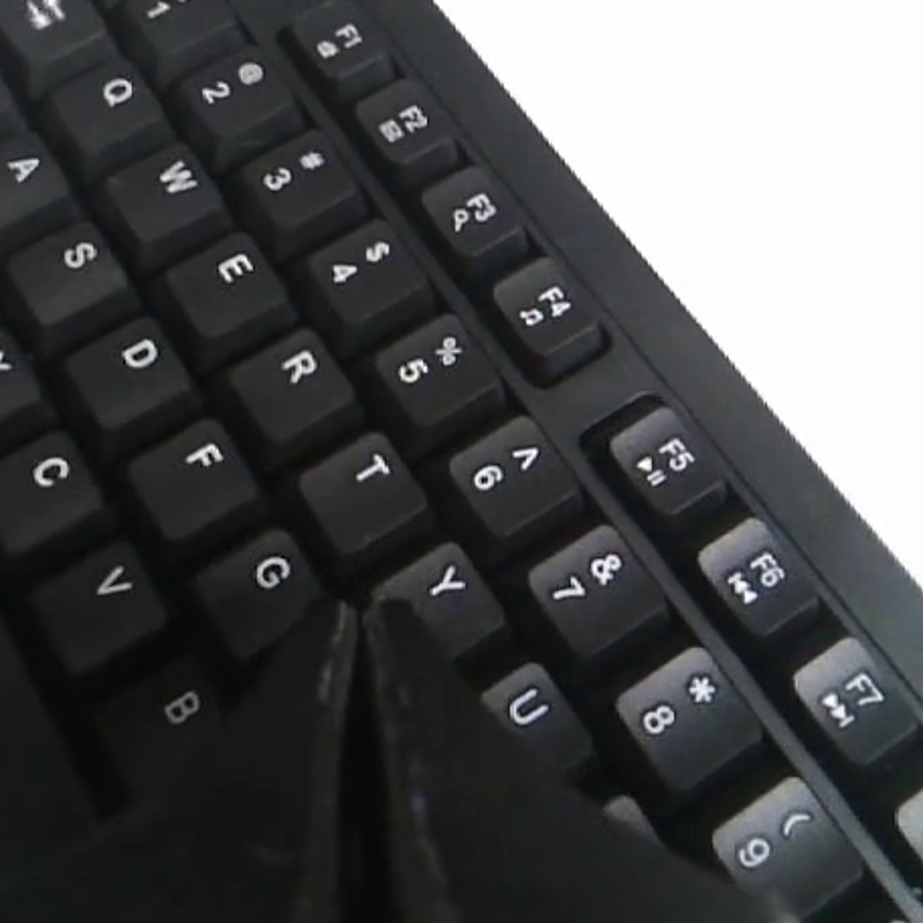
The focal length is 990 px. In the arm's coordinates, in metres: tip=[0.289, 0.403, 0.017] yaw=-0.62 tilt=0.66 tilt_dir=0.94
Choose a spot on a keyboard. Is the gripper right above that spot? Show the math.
Keyboard: at (136, 328)
Spot straight below the gripper: (355, 726)
Gap right in the image ~ -0.032 m
Gap up in the image ~ 0.056 m
Image right, in the arm's axes = (cos(yaw), sin(yaw)) = (cos(-0.62), sin(-0.62)) = (0.814, -0.581)
Image up, in the arm's axes = (-sin(yaw), cos(yaw)) = (0.581, 0.814)
Move = gap right * image right + gap up * image up = -0.032 * (0.814, -0.581) + 0.056 * (0.581, 0.814) = (0.006, 0.064) m
New position = tip + move = (0.289, 0.403) + (0.006, 0.064) = (0.295, 0.467) m
Distance to move = sqrt(0.006**2 + 0.064**2) = 0.064 m
Lined up (within 0.02 m)? 0.064 >= 0.02, so no
